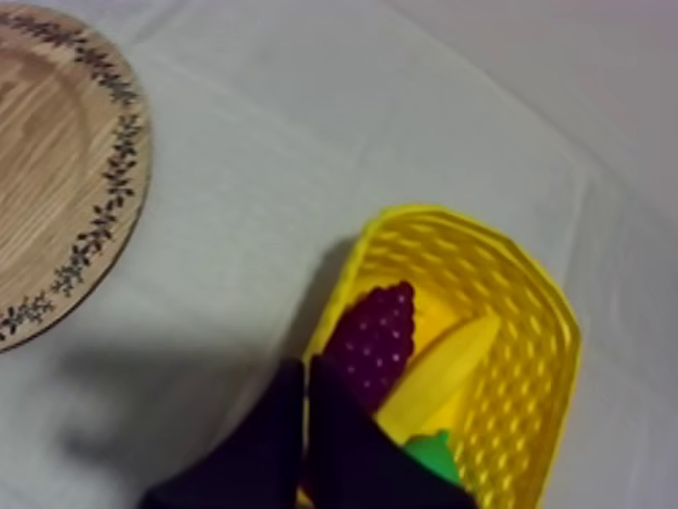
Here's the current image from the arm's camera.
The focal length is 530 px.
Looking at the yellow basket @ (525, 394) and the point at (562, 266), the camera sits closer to the yellow basket @ (525, 394).
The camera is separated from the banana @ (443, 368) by 0.363 m.
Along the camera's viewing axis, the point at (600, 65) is 0.454 m out.
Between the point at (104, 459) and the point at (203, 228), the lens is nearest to the point at (104, 459).
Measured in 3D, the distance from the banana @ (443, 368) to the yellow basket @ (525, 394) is 0.064 m.
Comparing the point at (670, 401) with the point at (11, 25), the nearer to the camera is the point at (11, 25).
